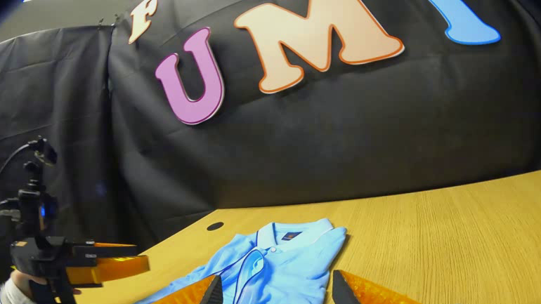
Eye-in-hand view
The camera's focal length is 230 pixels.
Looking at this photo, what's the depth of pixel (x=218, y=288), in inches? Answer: about 4.5 in
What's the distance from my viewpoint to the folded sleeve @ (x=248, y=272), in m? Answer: about 0.302 m
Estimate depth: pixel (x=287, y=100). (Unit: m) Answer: about 0.536 m
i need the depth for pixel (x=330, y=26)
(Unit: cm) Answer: about 44.5 cm
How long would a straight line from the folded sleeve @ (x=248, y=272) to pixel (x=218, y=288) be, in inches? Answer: about 8.6 in
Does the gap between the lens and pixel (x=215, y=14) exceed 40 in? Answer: no
